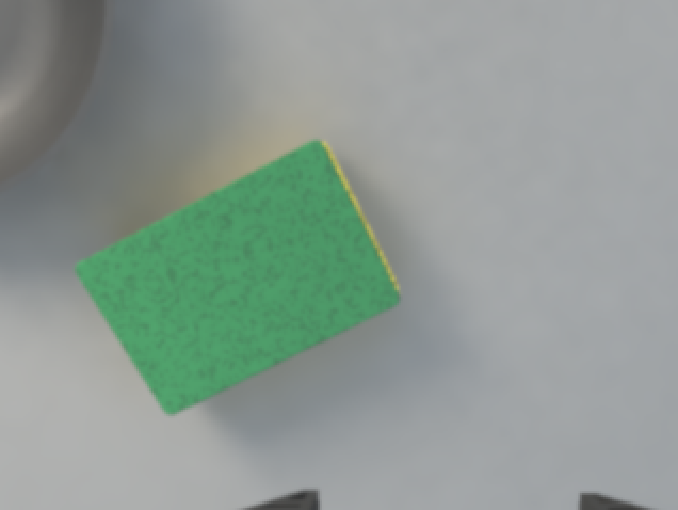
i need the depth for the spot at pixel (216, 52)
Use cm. 28.6 cm
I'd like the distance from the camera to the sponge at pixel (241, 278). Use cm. 26.5 cm
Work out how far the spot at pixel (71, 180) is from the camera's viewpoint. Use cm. 29.6 cm
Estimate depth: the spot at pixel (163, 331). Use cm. 27.0 cm
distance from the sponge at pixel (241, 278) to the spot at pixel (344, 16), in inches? 4.4 in
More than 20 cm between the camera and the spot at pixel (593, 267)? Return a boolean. true
